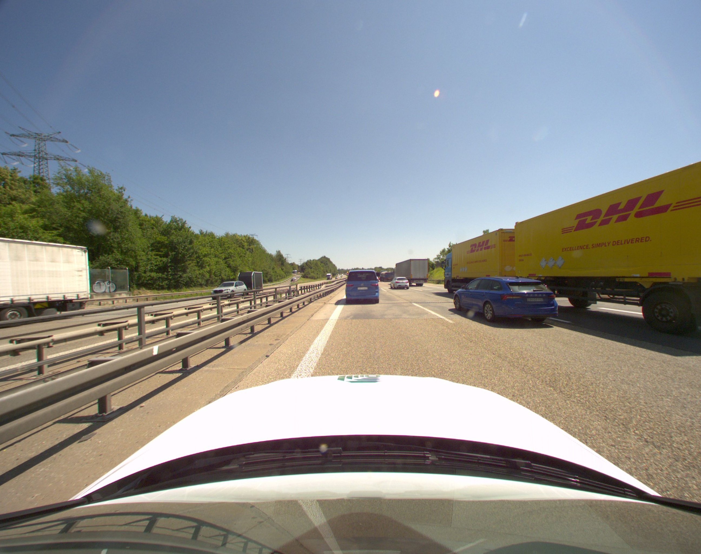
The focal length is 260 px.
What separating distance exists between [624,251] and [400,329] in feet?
22.6

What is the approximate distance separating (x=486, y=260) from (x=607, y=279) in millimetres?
7467

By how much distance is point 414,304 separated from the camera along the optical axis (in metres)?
13.2

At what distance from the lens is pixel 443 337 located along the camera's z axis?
6.35 m

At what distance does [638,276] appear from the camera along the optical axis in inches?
291

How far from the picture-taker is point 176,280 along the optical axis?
39618 mm

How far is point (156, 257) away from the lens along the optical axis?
36376 mm

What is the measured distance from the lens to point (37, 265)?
41.5 ft

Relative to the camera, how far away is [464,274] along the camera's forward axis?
1927 cm

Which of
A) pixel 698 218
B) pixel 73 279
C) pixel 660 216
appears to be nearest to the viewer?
pixel 698 218

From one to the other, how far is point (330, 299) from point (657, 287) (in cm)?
1397

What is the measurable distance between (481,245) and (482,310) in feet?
29.3

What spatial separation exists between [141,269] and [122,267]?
5.67m

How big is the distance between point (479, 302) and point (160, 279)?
4160 cm

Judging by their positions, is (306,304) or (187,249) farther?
(187,249)

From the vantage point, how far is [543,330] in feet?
23.0

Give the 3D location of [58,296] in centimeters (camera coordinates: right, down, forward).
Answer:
(-1520, 105, 1342)

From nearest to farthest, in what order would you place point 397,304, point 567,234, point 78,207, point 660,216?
1. point 660,216
2. point 567,234
3. point 397,304
4. point 78,207

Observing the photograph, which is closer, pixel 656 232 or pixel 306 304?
pixel 656 232

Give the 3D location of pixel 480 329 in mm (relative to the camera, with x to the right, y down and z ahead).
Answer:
(3429, 1466, 7156)

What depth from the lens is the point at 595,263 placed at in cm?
854

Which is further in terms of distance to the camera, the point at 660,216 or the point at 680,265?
the point at 660,216

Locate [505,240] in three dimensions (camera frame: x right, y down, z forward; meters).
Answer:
(8.13, -1.89, 14.26)
